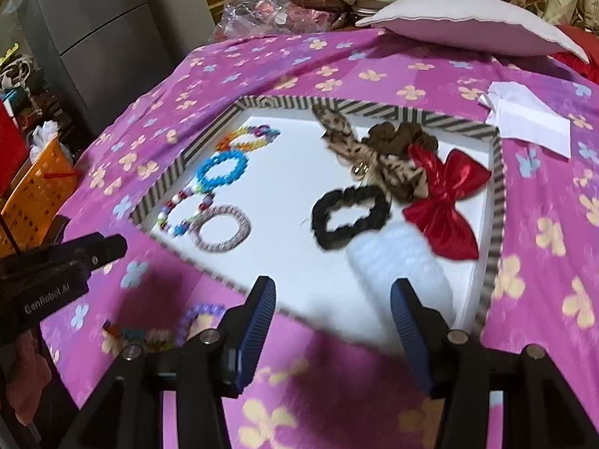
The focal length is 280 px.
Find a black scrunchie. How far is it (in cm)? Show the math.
Position in the image: (341, 198)
Opposite edges: (312, 230), (385, 195)
Span in pixels = sqrt((385 - 312)^2 + (230 - 195)^2) = 81 px
Actual span ≈ 6.6 cm
Depth = focal length * actual span / span in pixels = 280 * 6.6 / 81 = 22.8 cm
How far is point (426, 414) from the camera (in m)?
0.13
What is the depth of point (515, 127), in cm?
26.0
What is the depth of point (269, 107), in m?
0.35
